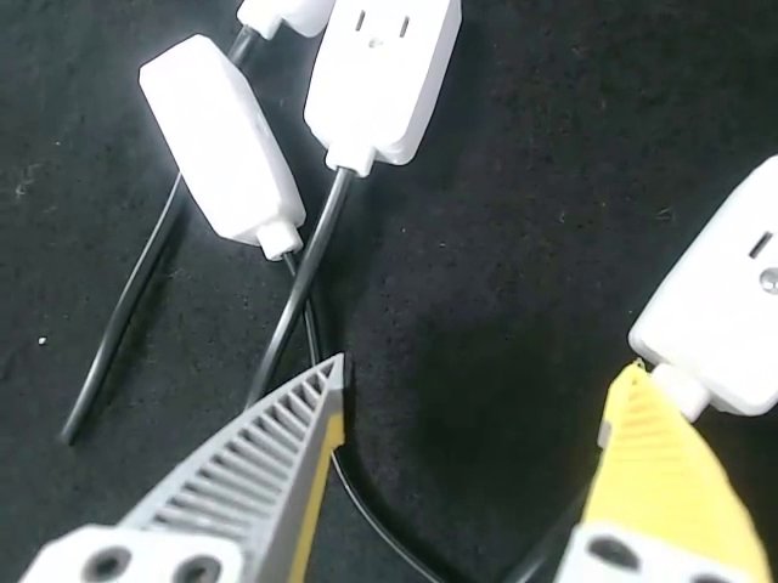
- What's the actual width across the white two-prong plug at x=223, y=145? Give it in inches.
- Approximately 1.0 in.
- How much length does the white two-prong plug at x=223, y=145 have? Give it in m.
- Approximately 0.059 m.
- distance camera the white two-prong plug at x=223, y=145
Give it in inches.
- Approximately 5.4 in.
